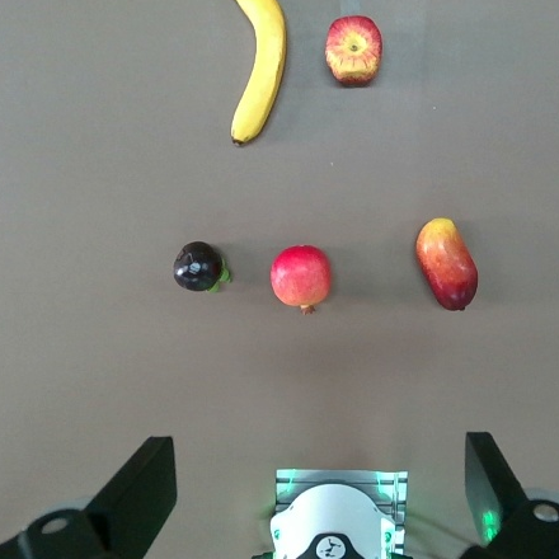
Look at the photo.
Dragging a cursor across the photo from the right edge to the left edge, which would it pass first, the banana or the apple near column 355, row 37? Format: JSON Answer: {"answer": "the apple"}
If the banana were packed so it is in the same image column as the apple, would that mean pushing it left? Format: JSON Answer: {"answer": "no"}
